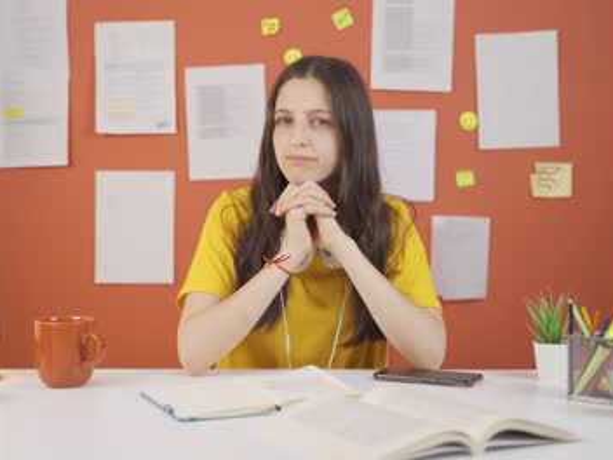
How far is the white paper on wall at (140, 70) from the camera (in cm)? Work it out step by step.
Edge pixels: (135, 20), (135, 134)
Physical size ≈ 35.1 cm
Size in the image = 134 - 20 = 114 px
Focal length ≈ 890 px
Depth = focal length · physical size / size in the image = 890 · 35.1 / 114 = 274.0 cm
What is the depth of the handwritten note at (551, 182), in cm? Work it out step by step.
Edge pixels: (529, 180), (573, 180)
Physical size ≈ 13.3 cm
Size in the image = 573 - 529 = 44 px
Depth = focal length · physical size / size in the image = 890 · 13.3 / 44 = 269.0 cm
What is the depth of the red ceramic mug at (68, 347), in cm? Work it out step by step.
Edge pixels: (68, 315), (68, 388)
Physical size ≈ 12.2 cm
Size in the image = 388 - 315 = 73 px
Depth = focal length · physical size / size in the image = 890 · 12.2 / 73 = 148.7 cm
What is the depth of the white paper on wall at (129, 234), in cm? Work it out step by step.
Edge pixels: (134, 170), (134, 284)
Physical size ≈ 35.2 cm
Size in the image = 284 - 170 = 114 px
Depth = focal length · physical size / size in the image = 890 · 35.2 / 114 = 274.8 cm
